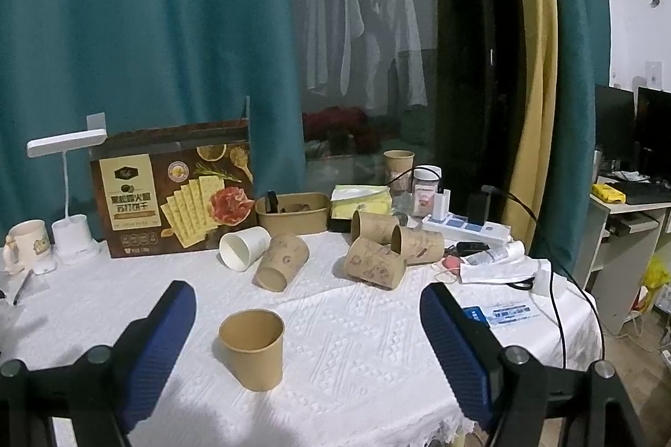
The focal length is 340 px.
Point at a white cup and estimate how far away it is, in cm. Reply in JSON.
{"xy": [244, 248], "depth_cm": 60.8}
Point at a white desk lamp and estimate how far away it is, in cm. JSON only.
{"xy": [74, 237], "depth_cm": 63.7}
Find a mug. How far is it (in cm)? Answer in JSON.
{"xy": [26, 243], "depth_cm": 55.3}
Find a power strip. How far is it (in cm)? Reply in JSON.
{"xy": [464, 229], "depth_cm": 65.1}
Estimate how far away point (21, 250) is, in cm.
54.5
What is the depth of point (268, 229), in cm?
72.8
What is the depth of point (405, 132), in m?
1.447
